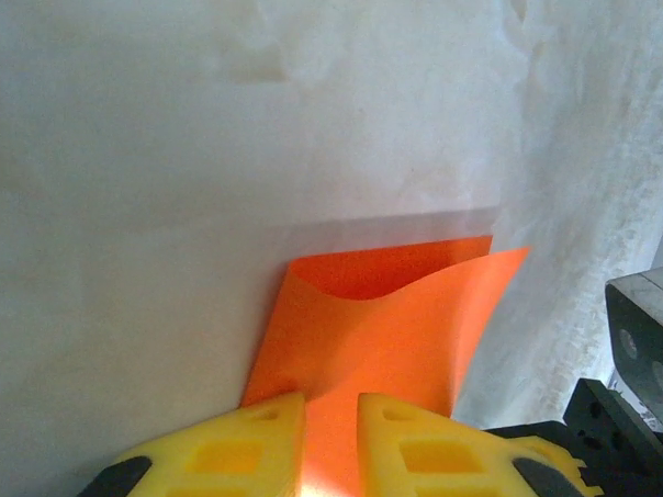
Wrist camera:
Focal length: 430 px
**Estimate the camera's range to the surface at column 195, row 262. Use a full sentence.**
Relative to the camera, the surface at column 195, row 262 sits at a depth of 66 mm.

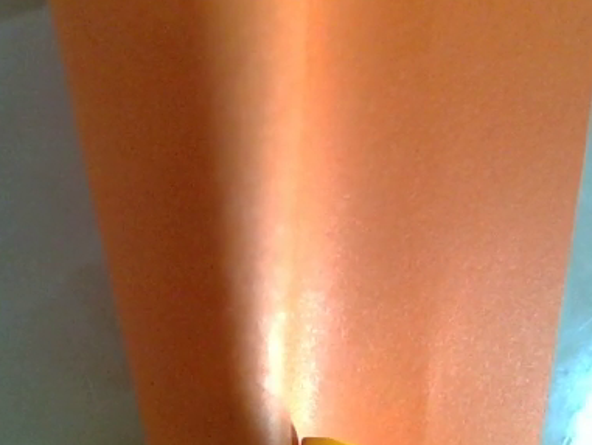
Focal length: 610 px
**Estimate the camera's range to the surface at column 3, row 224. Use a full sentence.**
Relative to the camera, the surface at column 3, row 224 sits at a depth of 65 mm.

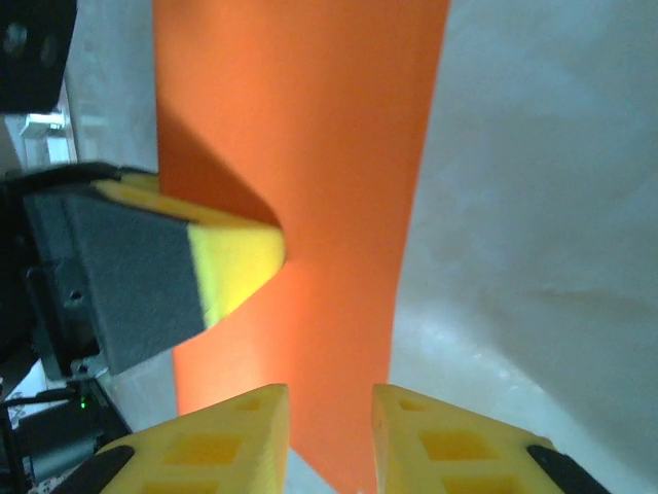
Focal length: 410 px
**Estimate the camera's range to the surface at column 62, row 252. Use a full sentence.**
Relative to the camera, the surface at column 62, row 252 sits at a depth of 115 mm.

